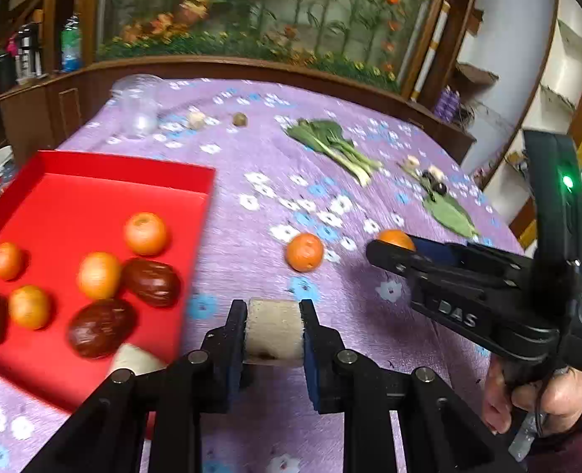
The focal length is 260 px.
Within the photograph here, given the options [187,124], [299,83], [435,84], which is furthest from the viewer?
[435,84]

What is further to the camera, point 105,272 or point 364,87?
point 364,87

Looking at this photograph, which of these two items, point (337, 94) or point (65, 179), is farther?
point (337, 94)

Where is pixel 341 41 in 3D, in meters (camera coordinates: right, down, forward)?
(0.297, -1.055, 1.086)

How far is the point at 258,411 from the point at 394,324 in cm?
13.5

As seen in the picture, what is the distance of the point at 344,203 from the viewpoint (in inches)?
11.88

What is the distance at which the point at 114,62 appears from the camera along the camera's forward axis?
82.4cm

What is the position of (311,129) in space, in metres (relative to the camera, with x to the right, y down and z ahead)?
(0.037, -0.180, 0.408)

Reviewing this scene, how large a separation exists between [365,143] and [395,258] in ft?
1.269

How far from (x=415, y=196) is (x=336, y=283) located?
248 millimetres

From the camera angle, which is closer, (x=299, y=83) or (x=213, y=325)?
(x=213, y=325)

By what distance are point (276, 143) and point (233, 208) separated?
0.168 meters

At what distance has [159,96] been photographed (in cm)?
43.8

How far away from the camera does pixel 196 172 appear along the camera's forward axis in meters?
0.239

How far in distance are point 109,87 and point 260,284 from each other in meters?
1.388

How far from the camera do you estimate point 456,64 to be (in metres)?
1.108

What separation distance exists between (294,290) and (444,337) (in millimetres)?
158

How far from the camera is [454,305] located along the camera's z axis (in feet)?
0.318

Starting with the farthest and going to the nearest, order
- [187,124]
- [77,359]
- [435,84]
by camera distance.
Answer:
[435,84] → [187,124] → [77,359]

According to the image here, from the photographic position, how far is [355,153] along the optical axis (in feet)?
1.339

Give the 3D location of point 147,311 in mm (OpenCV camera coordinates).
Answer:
(-101, 53, 156)

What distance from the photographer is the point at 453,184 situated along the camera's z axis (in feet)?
1.585

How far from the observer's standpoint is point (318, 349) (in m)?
0.082
